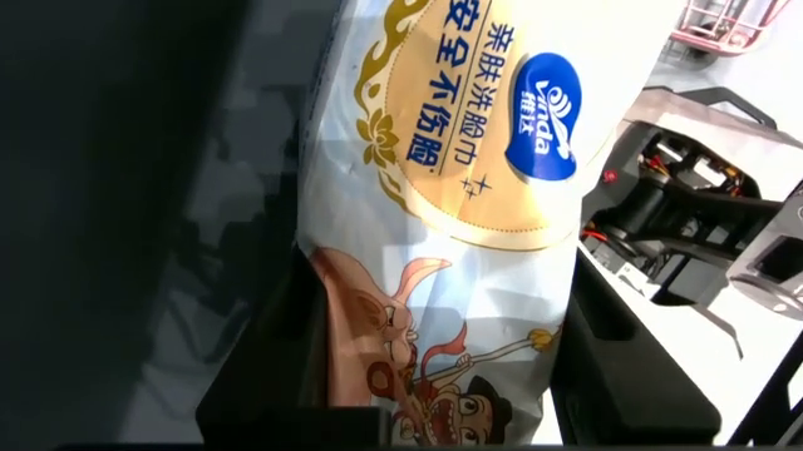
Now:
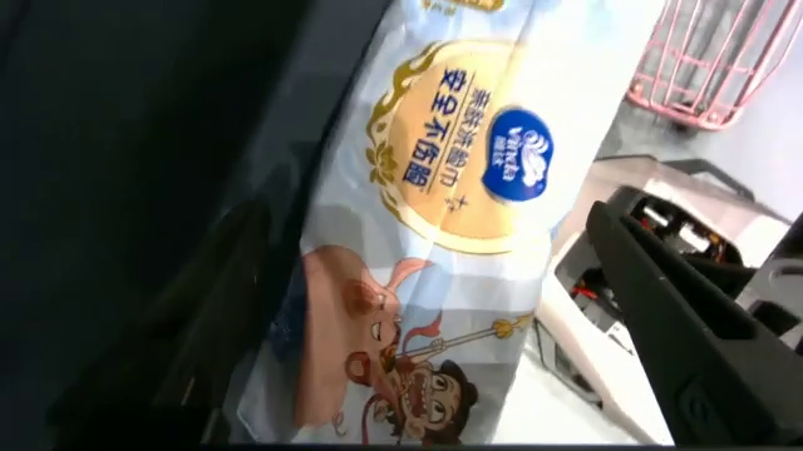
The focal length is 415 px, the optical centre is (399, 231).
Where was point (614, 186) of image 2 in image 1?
[627, 121]
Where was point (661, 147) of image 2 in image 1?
[677, 76]
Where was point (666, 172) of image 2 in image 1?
[682, 104]
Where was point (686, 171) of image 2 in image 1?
[704, 101]
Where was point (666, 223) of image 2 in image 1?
[681, 159]
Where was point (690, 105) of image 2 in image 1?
[711, 28]
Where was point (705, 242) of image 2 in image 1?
[721, 176]
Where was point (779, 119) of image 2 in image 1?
out of view
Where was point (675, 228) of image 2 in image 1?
[690, 164]
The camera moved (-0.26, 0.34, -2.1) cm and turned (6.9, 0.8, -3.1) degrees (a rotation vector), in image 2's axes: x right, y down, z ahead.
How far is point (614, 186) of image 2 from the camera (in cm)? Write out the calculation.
Same point in image 1: (627, 121)
Lens distortion: small
Corrected for the turn = (627, 121) rotated by (-6.9, -0.8, 3.1) degrees = (619, 186)
Disparity in x = 619 - 614 = 5 px, too small to triangulate
Estimated depth ≈ 88.3 cm
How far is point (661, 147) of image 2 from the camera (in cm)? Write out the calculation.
Same point in image 1: (677, 76)
Lens distortion: small
Corrected for the turn = (677, 76) rotated by (-6.9, -0.8, 3.1) degrees = (666, 146)
Disparity in x = 666 - 661 = 5 px, too small to triangulate
Estimated depth ≈ 97.5 cm
